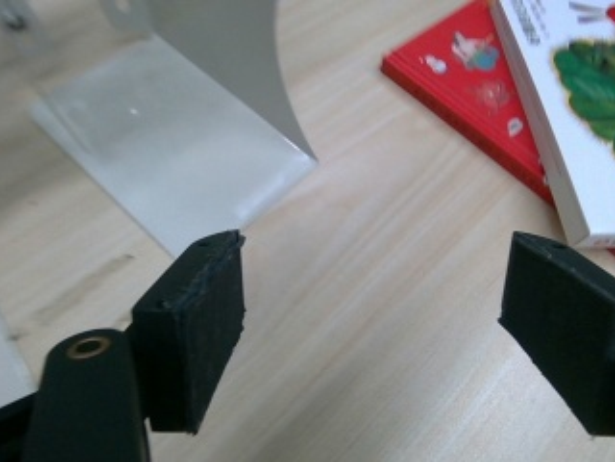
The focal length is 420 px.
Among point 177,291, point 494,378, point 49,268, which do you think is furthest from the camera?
point 49,268

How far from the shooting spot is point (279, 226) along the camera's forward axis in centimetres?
20.4

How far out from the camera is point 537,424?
0.16 meters

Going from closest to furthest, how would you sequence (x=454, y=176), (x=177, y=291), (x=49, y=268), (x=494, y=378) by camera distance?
1. (x=177, y=291)
2. (x=494, y=378)
3. (x=49, y=268)
4. (x=454, y=176)

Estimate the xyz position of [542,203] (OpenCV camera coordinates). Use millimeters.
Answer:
(124, -15, 210)

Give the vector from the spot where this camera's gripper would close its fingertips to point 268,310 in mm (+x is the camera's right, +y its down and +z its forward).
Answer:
(-35, 28, 73)

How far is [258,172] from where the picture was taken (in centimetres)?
21.7

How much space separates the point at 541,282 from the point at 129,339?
8.0cm

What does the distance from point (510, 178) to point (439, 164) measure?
3.9 cm

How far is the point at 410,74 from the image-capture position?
23.7 cm

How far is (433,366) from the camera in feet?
0.57

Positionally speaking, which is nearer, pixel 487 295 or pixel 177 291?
pixel 177 291

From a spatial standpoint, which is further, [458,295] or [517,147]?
[517,147]

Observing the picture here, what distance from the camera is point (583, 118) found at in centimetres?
20.5

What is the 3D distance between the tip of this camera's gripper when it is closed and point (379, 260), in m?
0.09

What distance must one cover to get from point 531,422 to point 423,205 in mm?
108

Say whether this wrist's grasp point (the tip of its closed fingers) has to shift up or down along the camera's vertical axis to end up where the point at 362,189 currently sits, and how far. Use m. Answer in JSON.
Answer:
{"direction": "up", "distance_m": 0.029}

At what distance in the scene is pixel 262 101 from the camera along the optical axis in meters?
0.22

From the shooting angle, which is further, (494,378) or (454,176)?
(454,176)

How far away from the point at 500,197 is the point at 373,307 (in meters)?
0.09

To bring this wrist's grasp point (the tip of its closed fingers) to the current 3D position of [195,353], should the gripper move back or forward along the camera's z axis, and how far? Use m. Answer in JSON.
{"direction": "back", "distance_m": 0.039}

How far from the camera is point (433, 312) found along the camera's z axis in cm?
18.5

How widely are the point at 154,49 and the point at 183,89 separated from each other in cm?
3.8

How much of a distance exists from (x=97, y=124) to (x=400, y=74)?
0.17 metres

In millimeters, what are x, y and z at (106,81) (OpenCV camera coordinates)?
(-113, -84, 243)

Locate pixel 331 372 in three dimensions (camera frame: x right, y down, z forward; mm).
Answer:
(10, 59, 174)

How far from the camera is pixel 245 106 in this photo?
0.24m
